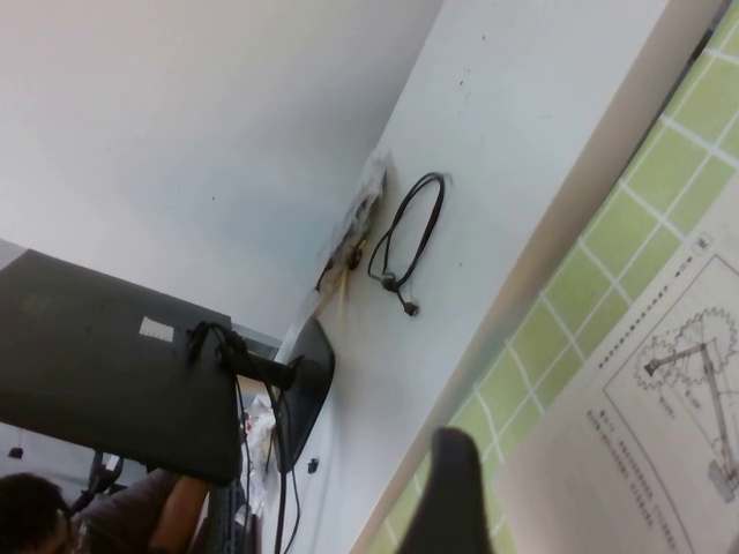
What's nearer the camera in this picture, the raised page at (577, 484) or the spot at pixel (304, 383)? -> The raised page at (577, 484), by the look of it.
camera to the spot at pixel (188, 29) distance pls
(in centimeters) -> About 117.6 cm.
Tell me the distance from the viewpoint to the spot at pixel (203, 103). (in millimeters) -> That's 1242 mm.
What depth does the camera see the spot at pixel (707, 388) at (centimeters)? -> Close to 26.7 cm.
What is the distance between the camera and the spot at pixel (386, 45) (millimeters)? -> I'd estimate 1218 mm.
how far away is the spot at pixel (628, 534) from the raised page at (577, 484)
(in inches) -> Estimated: 1.6 in.
